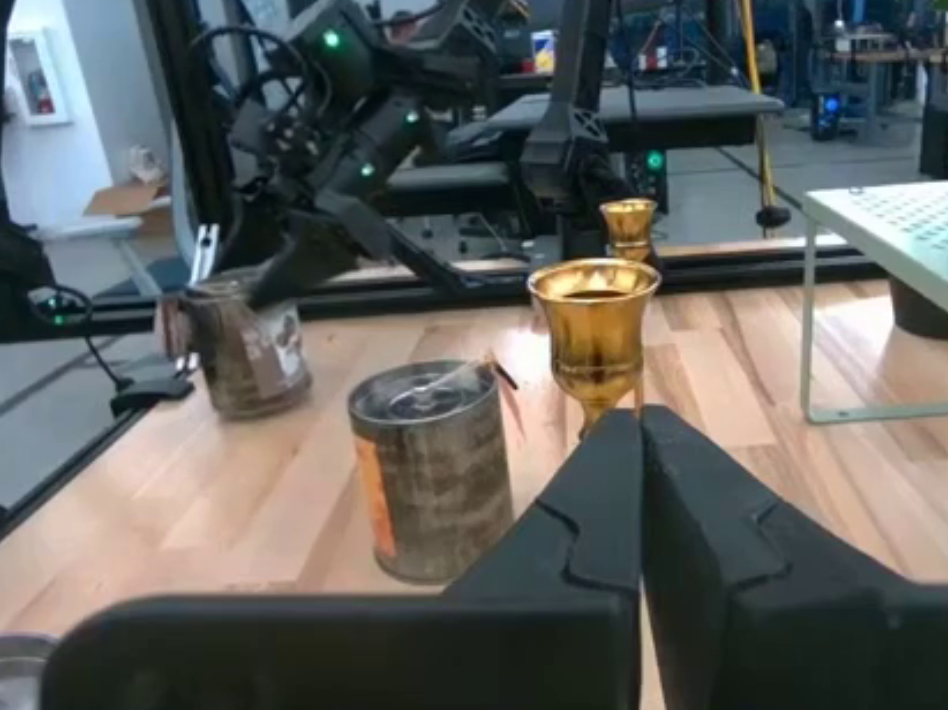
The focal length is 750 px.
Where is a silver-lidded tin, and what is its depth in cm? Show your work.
Position in the image: (425, 406)
Endpoints: (363, 483), (506, 459)
Size in the image = √((506 − 363)² + (483 − 459)²) = 145 px
Physical size ≈ 7.0 cm
Depth = focal length × physical size / size in the image = 750 × 7.0 / 145 = 36.2 cm
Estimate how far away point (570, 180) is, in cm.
71.1
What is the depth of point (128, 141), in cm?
487.1
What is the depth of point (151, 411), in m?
0.592
